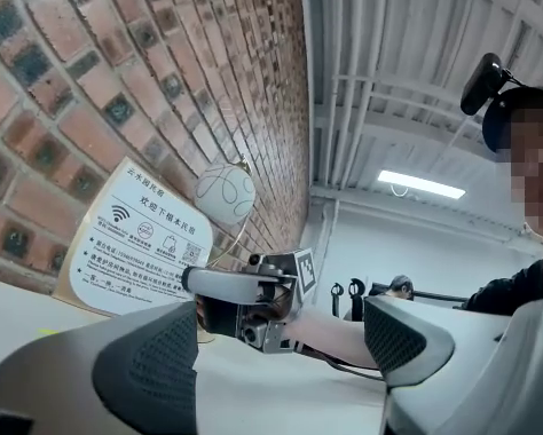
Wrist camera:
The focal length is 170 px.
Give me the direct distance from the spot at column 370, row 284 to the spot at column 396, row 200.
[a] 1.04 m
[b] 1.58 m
[b]
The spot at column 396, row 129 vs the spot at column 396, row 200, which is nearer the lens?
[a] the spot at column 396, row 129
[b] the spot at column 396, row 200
[a]
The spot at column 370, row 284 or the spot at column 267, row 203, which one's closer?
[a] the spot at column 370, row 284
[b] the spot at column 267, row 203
[b]
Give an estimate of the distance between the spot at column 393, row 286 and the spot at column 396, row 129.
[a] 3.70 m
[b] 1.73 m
[b]
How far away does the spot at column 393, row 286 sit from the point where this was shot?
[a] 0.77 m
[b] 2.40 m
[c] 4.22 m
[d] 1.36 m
[d]
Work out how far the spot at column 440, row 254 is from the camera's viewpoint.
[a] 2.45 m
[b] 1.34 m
[a]
